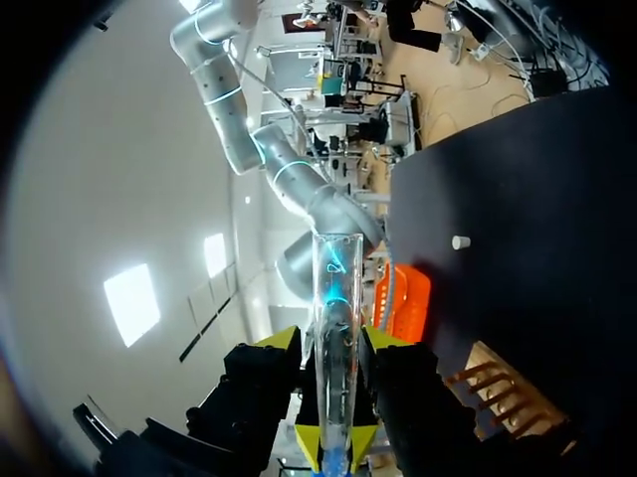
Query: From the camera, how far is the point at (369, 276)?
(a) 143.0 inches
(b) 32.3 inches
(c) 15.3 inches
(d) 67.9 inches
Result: (a) 143.0 inches
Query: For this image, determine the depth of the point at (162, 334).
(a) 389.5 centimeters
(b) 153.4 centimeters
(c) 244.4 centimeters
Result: (b) 153.4 centimeters
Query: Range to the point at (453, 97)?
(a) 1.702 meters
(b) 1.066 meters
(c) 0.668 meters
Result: (b) 1.066 meters
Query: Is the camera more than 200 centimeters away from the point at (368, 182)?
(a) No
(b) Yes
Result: (b) Yes
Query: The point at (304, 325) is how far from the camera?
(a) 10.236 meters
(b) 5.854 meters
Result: (b) 5.854 meters
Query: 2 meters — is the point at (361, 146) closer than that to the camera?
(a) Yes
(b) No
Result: (b) No
